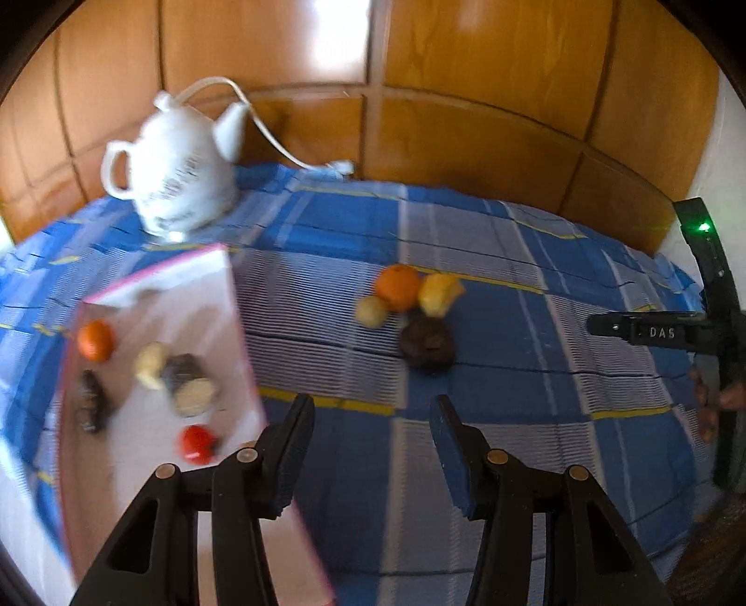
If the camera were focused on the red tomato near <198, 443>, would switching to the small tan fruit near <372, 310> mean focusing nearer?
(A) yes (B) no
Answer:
(B) no
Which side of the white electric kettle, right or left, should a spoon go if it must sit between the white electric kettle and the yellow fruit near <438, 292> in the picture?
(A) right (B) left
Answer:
(A) right
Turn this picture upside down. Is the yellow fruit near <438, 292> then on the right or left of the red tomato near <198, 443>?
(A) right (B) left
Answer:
(B) left
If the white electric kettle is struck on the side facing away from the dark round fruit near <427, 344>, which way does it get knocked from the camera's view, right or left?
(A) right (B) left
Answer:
(A) right
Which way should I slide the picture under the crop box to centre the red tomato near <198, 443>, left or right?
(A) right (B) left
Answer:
(A) right
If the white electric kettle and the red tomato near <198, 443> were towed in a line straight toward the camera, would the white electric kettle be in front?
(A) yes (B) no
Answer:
(B) no
